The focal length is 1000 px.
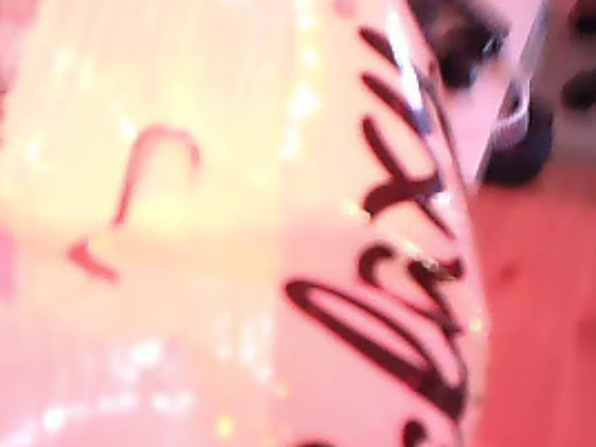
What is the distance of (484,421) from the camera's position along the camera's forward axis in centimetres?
39.6

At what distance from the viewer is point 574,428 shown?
0.396 m

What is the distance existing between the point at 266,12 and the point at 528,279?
40.1cm

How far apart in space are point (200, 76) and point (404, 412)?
3.3 centimetres

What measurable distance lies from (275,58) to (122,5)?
14 mm

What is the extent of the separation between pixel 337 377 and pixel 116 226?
0.021m

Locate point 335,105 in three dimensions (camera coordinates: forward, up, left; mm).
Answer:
(92, 11, -3)

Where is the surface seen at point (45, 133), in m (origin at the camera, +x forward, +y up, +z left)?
(0.083, 0.007, 0.021)

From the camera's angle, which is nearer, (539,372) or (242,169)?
(242,169)

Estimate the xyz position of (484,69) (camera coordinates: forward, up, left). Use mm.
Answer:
(1378, 206, -251)

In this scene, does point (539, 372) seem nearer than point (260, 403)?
No

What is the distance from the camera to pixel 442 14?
143.8cm

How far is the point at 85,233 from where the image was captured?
0.259ft

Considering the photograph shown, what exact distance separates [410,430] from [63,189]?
34 millimetres

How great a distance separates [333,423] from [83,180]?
1.10 inches

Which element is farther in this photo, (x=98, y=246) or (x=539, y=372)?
(x=539, y=372)

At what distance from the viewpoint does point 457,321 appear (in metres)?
0.090

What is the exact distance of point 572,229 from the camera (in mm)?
513

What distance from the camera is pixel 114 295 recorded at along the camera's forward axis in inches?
3.04

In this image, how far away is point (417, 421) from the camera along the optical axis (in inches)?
3.20

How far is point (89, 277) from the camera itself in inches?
3.05
